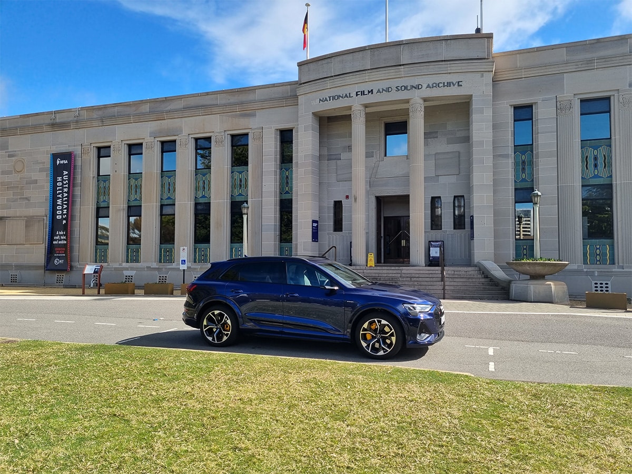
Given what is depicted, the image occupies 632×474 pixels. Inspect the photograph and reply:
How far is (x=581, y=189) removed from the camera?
1980 cm

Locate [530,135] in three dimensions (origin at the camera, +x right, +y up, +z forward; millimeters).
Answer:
(9908, 4705, 20906)

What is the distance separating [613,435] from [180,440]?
139 inches

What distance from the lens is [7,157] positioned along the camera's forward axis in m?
29.5

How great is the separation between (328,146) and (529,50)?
412 inches

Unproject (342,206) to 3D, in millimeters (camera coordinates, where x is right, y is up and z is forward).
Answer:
(1391, 1644, 24156)

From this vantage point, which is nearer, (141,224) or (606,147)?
(606,147)

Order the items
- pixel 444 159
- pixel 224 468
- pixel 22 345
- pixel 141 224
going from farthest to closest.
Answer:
pixel 141 224 → pixel 444 159 → pixel 22 345 → pixel 224 468

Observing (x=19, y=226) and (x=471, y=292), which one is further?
(x=19, y=226)

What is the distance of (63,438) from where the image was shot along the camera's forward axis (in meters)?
3.62

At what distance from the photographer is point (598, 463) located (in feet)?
10.7

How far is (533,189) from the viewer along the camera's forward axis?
2066 cm

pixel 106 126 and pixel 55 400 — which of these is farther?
pixel 106 126

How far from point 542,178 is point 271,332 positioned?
55.8ft

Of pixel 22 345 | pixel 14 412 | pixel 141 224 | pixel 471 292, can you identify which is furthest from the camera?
pixel 141 224

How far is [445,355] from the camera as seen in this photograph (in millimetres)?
7492

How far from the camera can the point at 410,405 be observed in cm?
440

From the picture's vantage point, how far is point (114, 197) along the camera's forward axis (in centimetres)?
2708

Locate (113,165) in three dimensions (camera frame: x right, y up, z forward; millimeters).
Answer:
(-12200, 4331, 27281)

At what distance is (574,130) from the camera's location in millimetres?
19906

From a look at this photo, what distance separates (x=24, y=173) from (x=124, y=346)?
1074 inches

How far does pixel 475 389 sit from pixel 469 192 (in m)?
18.2

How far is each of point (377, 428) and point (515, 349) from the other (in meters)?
5.22
